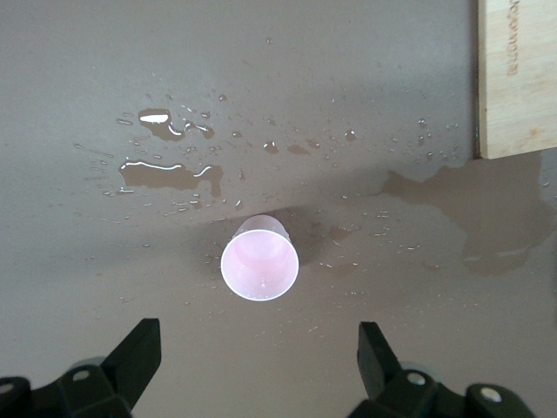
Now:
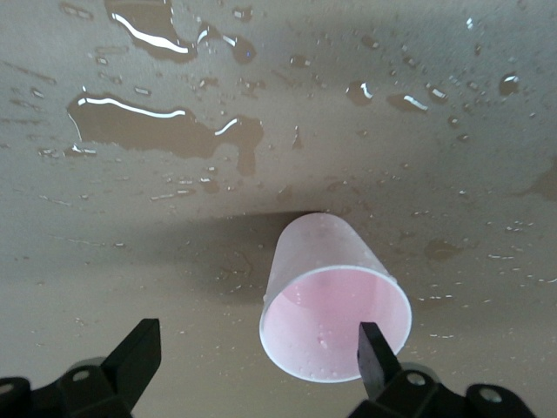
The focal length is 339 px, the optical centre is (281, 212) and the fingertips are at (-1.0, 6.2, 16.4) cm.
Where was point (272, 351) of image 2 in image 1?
[230, 283]
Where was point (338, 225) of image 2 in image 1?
[267, 218]
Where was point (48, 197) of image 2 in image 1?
[106, 219]
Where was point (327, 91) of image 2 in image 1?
[255, 148]
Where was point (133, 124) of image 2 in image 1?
[153, 174]
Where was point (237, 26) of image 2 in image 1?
[203, 121]
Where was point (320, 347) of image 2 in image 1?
[260, 286]
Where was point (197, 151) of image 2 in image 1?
[188, 185]
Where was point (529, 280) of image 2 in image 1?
[401, 248]
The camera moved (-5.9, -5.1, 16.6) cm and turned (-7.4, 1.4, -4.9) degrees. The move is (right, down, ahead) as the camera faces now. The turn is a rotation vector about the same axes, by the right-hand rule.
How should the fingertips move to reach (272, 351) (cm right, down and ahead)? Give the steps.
Same point in image 1: (230, 283)
Lens distortion: small
With the camera's turn undone = (230, 283) rotated by (7.4, -1.4, 4.9) degrees = (219, 234)
Parallax in y = 234 − 351 = -117 px
Pixels from centre = 234 − 212 = 22 px
Depth = (focal length × move down − pixels from centre × move ahead) ÷ parallax = (339 × (-5.1) − 22 × 16.6) ÷ (-117) = (-1728.9 − 365.2) ÷ (-117) = -2094.1 ÷ (-117) = 17.9 cm
Right of the camera = (x − centre x) × depth ÷ focal length = (272 − 281) × 17.9 ÷ 339 = -0.5 cm
Down from the camera = (y − centre y) × depth ÷ focal length = (351 − 212) × 17.9 ÷ 339 = 7.3 cm
Offset = (right, down, depth) − fingertips = (-0.5, 7.3, 17.9) − (-1.0, 6.2, 16.4) = (0.5, 1.1, 1.5) cm
Would the fingertips close on that exact spot? maybe
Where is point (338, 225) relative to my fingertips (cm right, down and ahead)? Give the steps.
Same point in image 1: (267, 218)
Lens distortion: small
With the camera's turn undone = (267, 218) rotated by (7.4, -1.4, 4.9) degrees = (260, 173)
Parallax in x = 260 − 338 = -78 px
Pixels from centre = 260 − 281 = -21 px
Depth = (focal length × move right − pixels from centre × move ahead) ÷ parallax = (339 × (-5.9) − (-21) × 16.6) ÷ (-78) = (-2000.1 − (-348.6)) ÷ (-78) = -1651.5 ÷ (-78) = 21.2 cm
Right of the camera = (x − centre x) × depth ÷ focal length = (338 − 281) × 21.2 ÷ 339 = 3.6 cm
Down from the camera = (y − centre y) × depth ÷ focal length = (225 − 212) × 21.2 ÷ 339 = 0.8 cm
Offset = (right, down, depth) − fingertips = (3.6, 0.8, 21.2) − (-1.0, 6.2, 16.4) = (4.6, -5.4, 4.8) cm
Would the fingertips close on that exact spot? no
